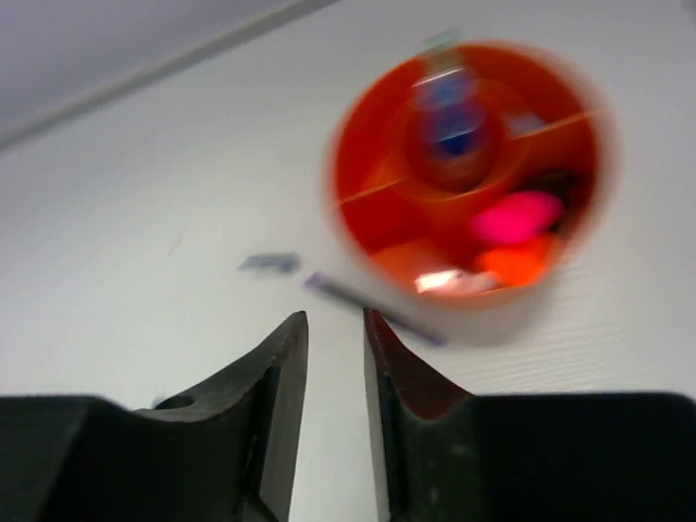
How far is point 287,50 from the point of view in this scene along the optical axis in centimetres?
40.4

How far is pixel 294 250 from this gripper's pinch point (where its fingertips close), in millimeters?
207

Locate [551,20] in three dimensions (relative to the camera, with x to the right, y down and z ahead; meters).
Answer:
(0.156, -0.189, 0.329)

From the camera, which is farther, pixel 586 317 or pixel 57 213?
pixel 57 213

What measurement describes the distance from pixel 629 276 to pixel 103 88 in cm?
54.7

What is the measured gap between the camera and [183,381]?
1.159 ft

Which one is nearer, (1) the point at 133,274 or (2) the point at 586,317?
(2) the point at 586,317

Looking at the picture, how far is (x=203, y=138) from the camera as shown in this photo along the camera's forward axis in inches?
16.14

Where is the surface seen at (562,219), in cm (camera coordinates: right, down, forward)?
(11.1, -2.3, 22.2)

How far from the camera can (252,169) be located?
38.3 centimetres

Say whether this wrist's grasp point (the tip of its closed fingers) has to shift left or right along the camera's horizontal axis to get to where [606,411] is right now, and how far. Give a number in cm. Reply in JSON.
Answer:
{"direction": "right", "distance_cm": 2.5}

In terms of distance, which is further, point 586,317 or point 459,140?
point 586,317

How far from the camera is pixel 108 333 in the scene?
390 mm

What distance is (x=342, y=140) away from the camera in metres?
0.261

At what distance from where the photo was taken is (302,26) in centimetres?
40.6

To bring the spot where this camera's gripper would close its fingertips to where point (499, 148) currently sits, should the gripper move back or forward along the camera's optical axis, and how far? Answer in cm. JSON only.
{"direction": "forward", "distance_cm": 6.5}

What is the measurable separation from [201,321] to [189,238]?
78mm

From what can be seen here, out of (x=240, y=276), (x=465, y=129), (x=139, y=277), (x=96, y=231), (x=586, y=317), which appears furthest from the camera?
(x=96, y=231)

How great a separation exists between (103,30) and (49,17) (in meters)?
0.044

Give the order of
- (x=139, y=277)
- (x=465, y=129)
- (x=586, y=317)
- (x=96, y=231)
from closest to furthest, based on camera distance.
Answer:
(x=465, y=129)
(x=586, y=317)
(x=139, y=277)
(x=96, y=231)

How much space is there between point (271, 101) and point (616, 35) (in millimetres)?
281

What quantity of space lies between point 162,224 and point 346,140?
0.225 metres

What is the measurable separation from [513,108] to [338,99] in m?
0.174

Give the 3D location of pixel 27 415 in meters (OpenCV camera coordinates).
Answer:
(-0.025, 0.012, 0.033)

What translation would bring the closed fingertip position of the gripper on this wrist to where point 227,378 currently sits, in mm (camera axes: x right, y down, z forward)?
(-20, 4, -61)

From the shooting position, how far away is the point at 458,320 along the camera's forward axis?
11.71 inches

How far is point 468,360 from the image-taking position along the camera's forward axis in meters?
0.289
